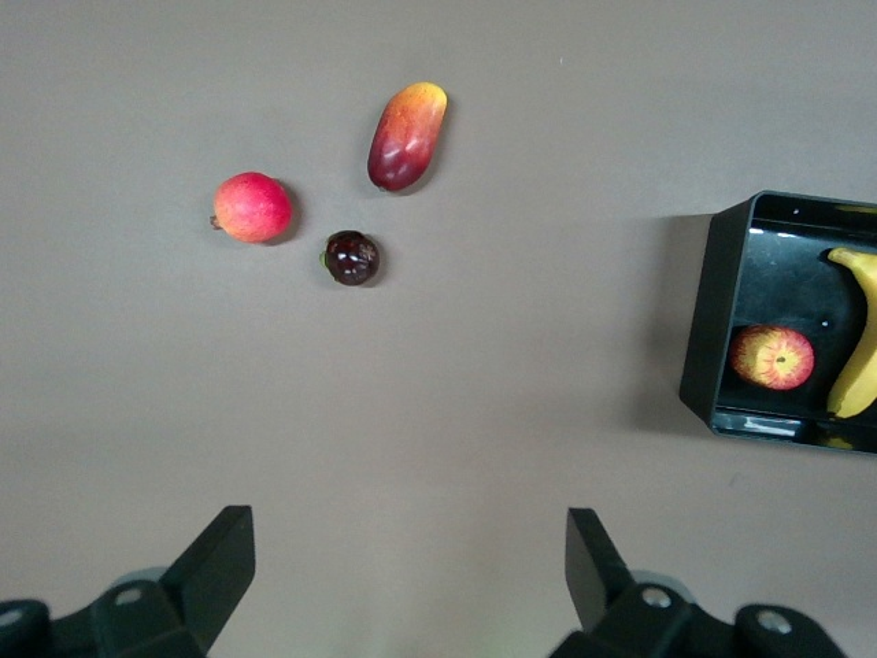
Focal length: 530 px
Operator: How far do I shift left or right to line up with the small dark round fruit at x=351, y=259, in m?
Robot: That's 0.088 metres left.
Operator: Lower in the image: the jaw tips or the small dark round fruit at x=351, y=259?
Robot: In the image, the jaw tips appear lower than the small dark round fruit at x=351, y=259.
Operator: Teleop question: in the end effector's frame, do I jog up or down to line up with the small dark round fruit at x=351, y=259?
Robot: You'd move up.
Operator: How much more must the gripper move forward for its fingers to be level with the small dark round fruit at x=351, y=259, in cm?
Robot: The small dark round fruit at x=351, y=259: 41.6 centimetres.
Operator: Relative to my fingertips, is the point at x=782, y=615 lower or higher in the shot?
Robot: In the shot, the point at x=782, y=615 appears lower than the fingertips.
